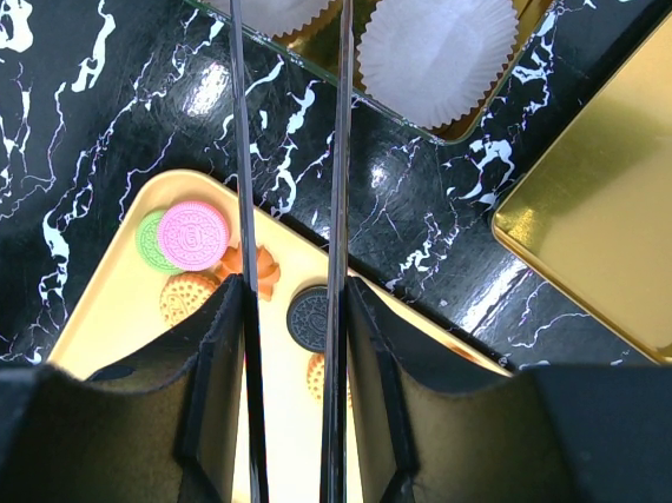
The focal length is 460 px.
For the yellow tray @ x=116, y=317, the stationary target, which direction must the gold tin @ x=587, y=219 be moved horizontally in the image? Left.
Across the image, toward the yellow tray @ x=116, y=317, which way does the black disc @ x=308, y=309 need to go? Left or right? Left.
